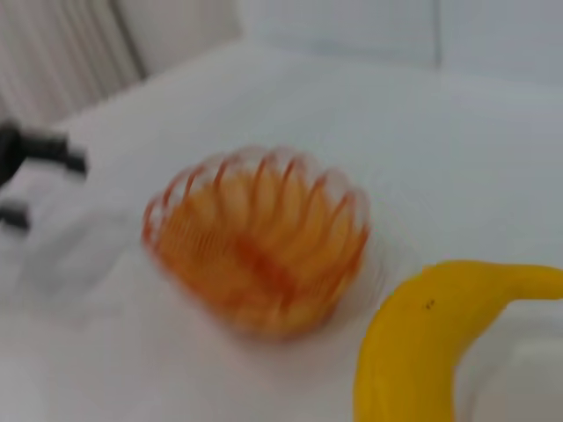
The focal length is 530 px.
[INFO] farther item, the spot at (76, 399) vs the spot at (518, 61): spot at (518, 61)
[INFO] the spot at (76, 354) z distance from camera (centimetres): 35.9
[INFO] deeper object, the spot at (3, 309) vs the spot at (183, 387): spot at (3, 309)
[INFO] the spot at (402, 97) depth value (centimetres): 59.1
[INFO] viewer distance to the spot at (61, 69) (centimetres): 146.6
